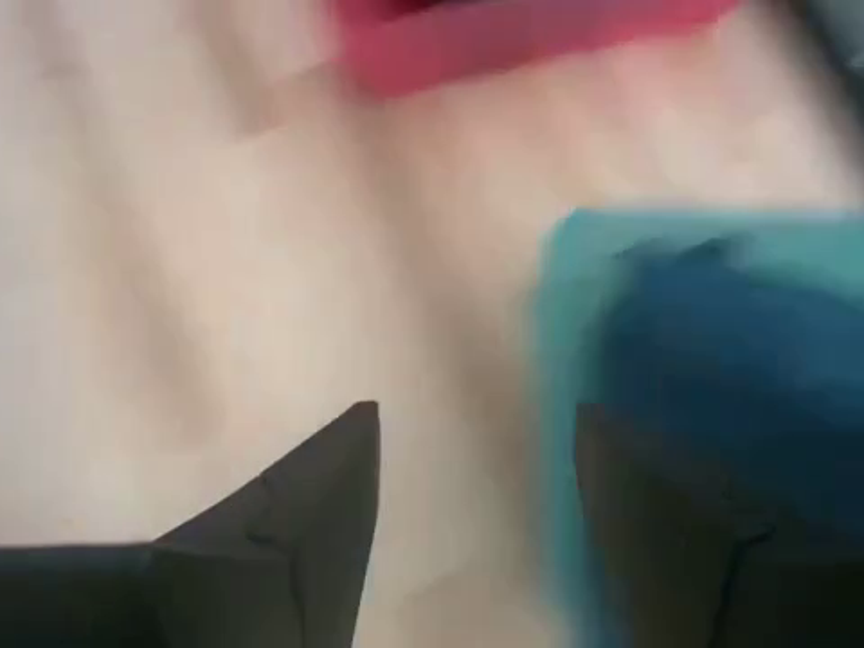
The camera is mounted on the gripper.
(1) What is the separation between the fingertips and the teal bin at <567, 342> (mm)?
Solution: 152
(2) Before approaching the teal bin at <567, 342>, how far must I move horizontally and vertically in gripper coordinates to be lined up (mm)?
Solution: right: 49, down: 39
